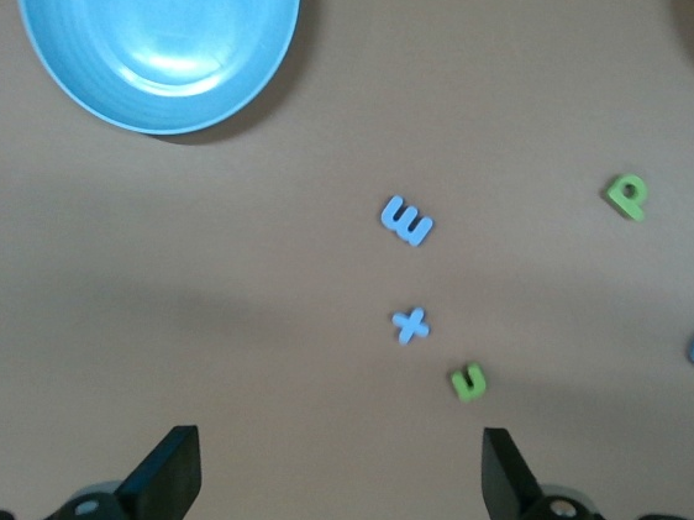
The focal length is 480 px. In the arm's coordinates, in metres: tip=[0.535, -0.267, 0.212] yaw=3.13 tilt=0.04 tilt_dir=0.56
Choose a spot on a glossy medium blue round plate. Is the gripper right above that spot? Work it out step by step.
Glossy medium blue round plate: at (162, 52)
Spot straight below the gripper: (367, 321)
Gap right in the picture ≈ -0.146 m
Gap up in the picture ≈ 0.207 m
Picture right, in the arm's axes = (cos(yaw), sin(yaw)) = (cos(3.13), sin(3.13)) = (-1.000, 0.012)
Picture up, in the arm's axes = (-sin(yaw), cos(yaw)) = (-0.012, -1.000)
Move = gap right × picture right + gap up × picture up = -0.146 × (-1.000, 0.012) + 0.207 × (-0.012, -1.000) = (0.144, -0.209) m
New position = tip + move = (0.535, -0.267) + (0.144, -0.209) = (0.679, -0.476) m
Length of the move = √(0.144² + (-0.209)²) = 0.254 m
Lined up (within 0.02 m)? 0.254 ≥ 0.02, so no
